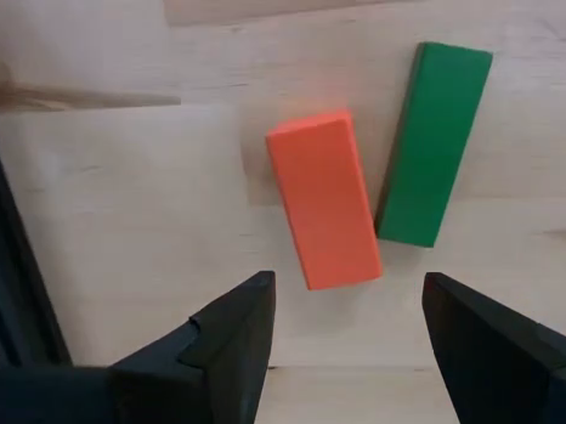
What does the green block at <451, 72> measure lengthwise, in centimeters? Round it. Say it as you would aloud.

eight centimetres

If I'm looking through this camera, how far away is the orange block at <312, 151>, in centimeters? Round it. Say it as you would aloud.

thirteen centimetres

